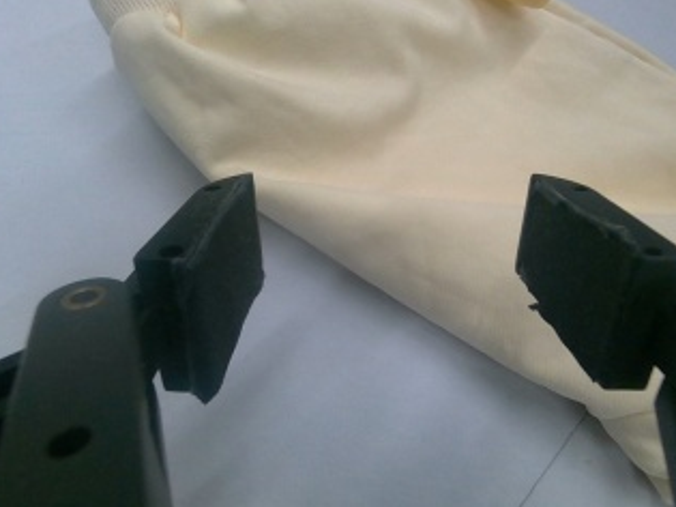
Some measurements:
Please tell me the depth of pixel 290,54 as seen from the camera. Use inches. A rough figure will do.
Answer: 7 inches
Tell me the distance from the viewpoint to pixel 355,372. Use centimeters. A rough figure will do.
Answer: 15 centimeters
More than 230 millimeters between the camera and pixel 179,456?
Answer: No
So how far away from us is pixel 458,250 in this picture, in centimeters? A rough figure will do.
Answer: 15 centimeters
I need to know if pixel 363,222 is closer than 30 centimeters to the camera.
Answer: Yes
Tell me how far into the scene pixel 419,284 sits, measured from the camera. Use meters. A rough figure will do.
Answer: 0.15 meters
